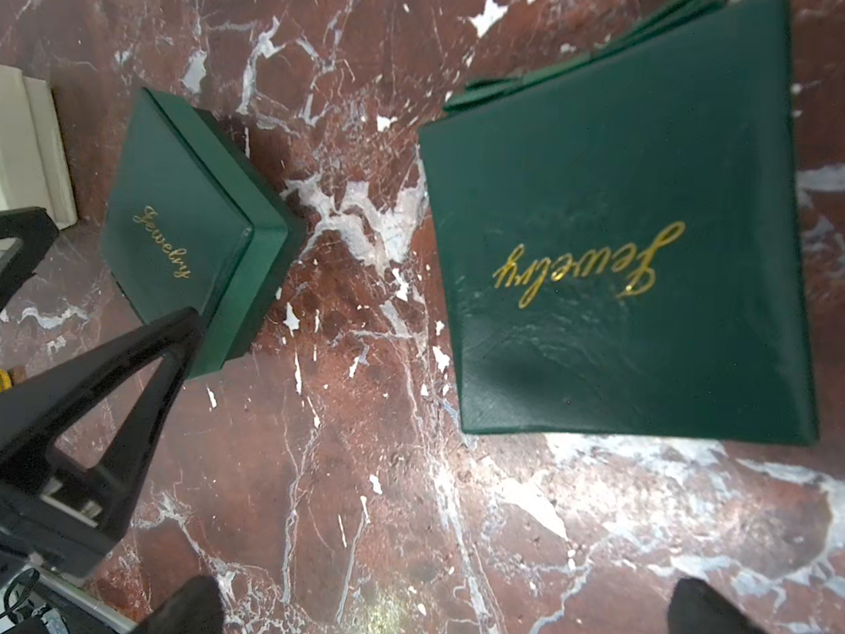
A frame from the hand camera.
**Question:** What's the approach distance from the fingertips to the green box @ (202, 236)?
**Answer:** about 0.122 m

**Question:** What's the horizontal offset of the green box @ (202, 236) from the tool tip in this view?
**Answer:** left: 0.099 m

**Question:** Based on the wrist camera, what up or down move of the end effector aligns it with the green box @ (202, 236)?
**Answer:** up: 0.038 m

